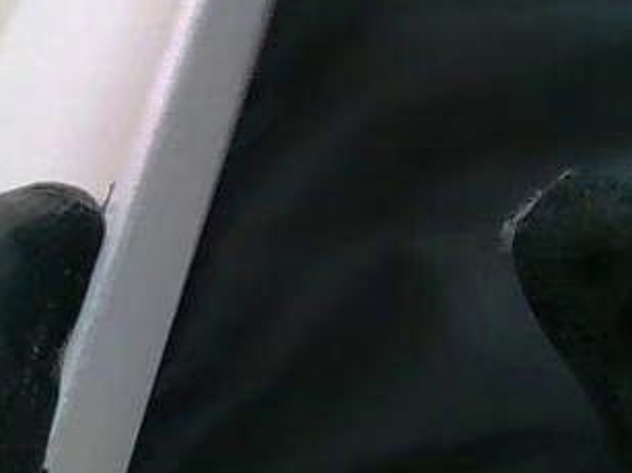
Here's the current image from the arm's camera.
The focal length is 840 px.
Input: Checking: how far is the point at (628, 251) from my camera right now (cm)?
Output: 7.8 centimetres
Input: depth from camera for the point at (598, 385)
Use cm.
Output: 8.6 centimetres
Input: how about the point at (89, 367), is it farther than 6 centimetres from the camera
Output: yep
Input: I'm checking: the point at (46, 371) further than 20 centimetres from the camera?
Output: nope
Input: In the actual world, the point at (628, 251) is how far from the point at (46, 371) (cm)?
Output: 5.6 centimetres
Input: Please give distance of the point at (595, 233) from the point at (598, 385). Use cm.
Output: 1.5 centimetres
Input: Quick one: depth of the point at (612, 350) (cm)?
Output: 8.3 centimetres
